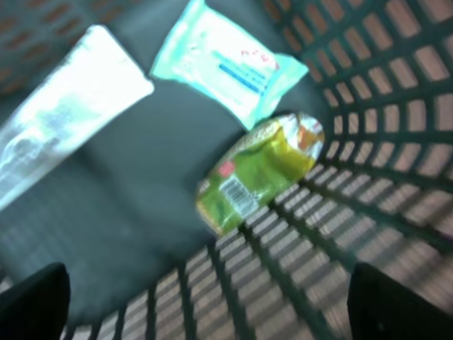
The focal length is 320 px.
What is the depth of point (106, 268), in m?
0.332
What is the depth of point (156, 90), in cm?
32.1
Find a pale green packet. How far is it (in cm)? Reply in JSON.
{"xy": [212, 56], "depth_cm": 30.7}
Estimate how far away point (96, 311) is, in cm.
33.3
